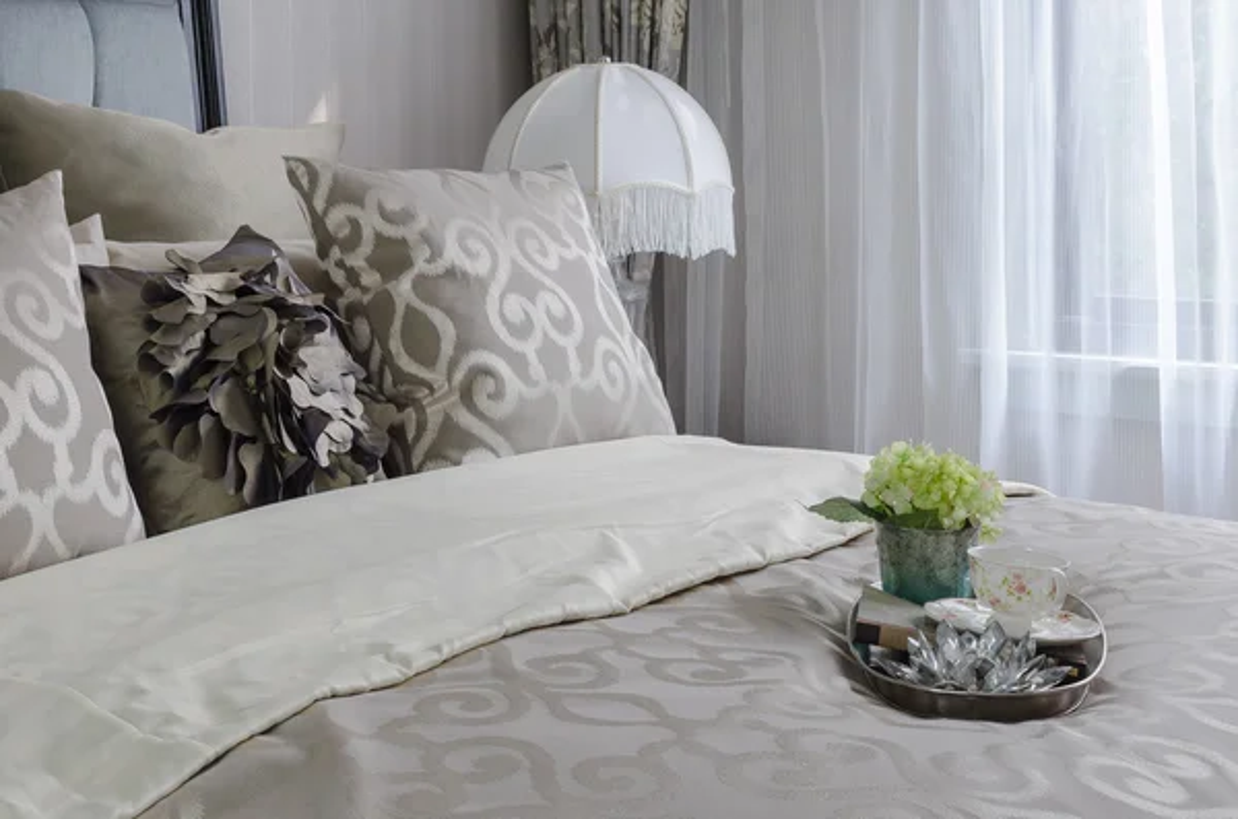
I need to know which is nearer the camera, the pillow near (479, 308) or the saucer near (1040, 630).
The saucer
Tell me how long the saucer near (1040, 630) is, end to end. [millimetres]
151 mm
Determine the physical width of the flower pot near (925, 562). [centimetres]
8.4 cm
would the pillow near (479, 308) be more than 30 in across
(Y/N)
N
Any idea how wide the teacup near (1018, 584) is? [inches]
3.3 in
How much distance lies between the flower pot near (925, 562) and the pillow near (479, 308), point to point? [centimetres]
72.7 cm
